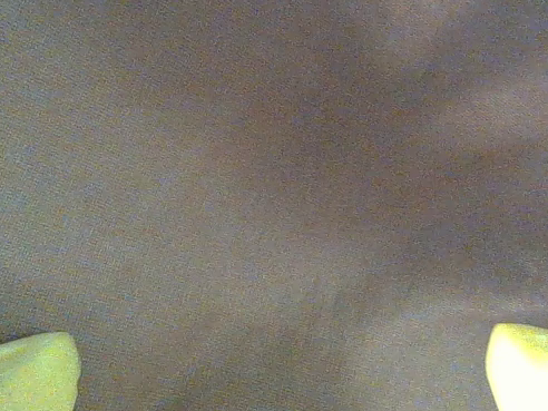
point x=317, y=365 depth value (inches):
5.2
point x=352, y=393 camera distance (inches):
5.3
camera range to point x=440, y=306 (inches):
5.8
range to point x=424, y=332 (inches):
5.7
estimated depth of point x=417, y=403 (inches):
5.6
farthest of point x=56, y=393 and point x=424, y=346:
point x=424, y=346
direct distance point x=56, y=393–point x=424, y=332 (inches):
4.3
